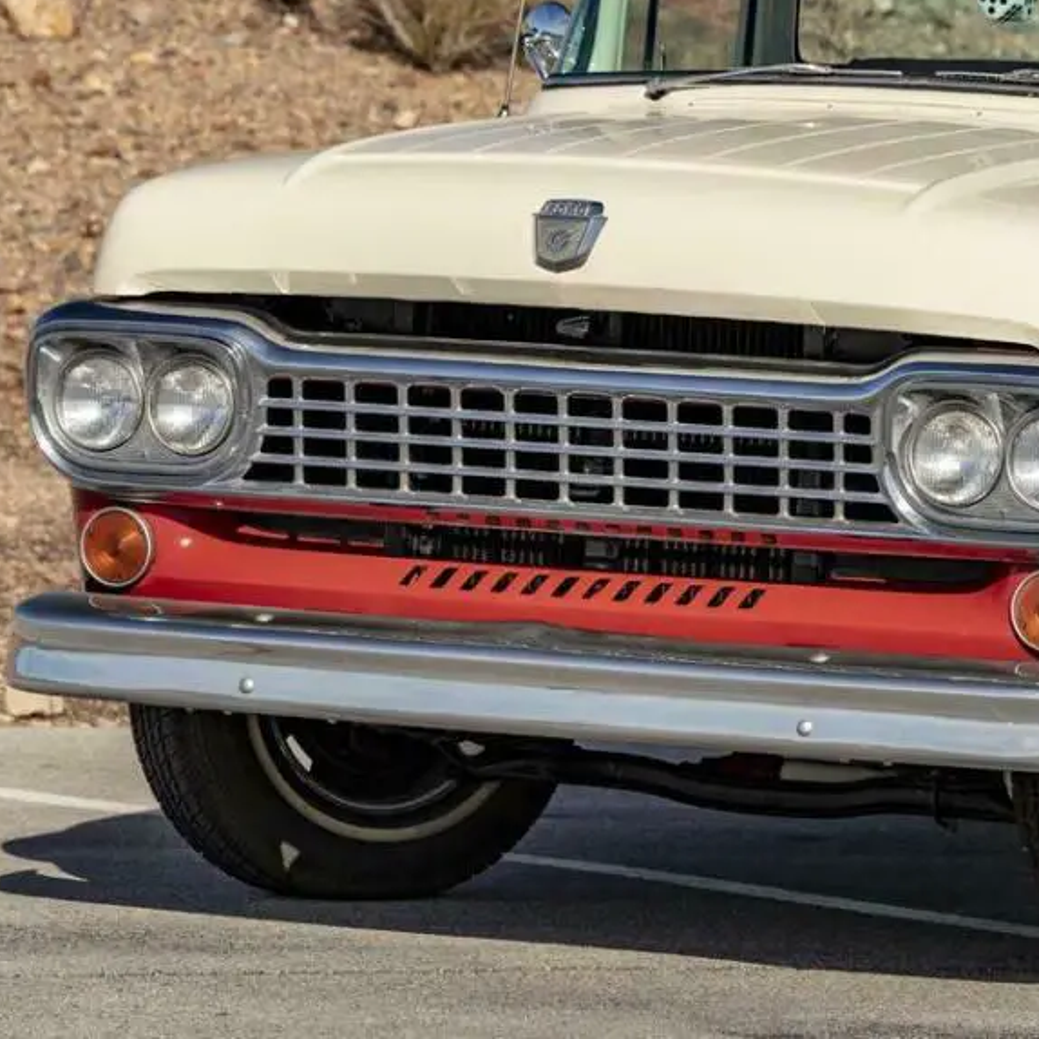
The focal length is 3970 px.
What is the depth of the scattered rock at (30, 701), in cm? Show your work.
Edge pixels: (3, 700), (64, 713)
Real span ~ 17.7 cm
Span in the image = sqrt((64 - 3)**2 + (713 - 700)**2) = 62 px
Depth = focal length * real span / span in the image = 3970 * 17.7 / 62 = 1133.4 cm
